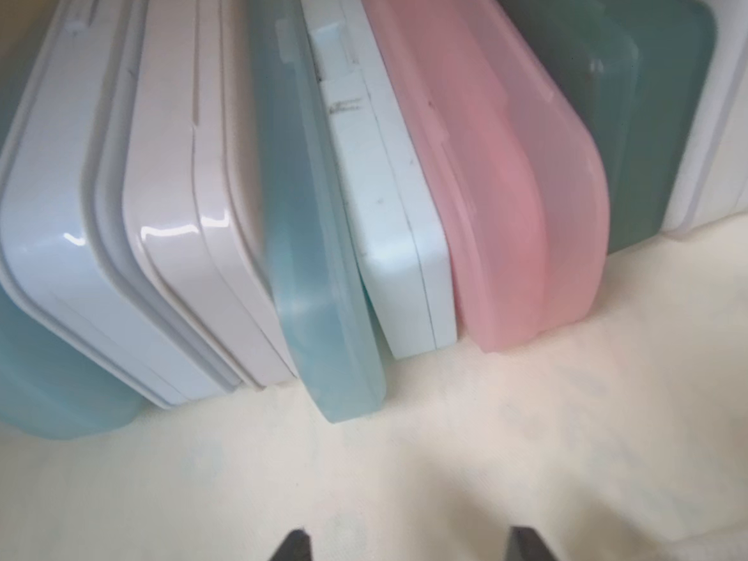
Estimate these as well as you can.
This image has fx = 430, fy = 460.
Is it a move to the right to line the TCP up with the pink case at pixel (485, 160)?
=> yes
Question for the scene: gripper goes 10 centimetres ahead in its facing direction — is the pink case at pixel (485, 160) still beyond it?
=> no
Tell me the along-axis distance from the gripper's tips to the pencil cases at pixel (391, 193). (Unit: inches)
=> 2.5
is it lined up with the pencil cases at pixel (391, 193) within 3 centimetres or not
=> no
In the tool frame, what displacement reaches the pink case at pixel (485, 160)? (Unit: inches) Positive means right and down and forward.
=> 0.8, -2.6, 2.3
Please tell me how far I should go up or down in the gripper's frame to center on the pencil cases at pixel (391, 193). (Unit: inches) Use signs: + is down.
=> -2.2
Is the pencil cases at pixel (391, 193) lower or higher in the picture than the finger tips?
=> higher
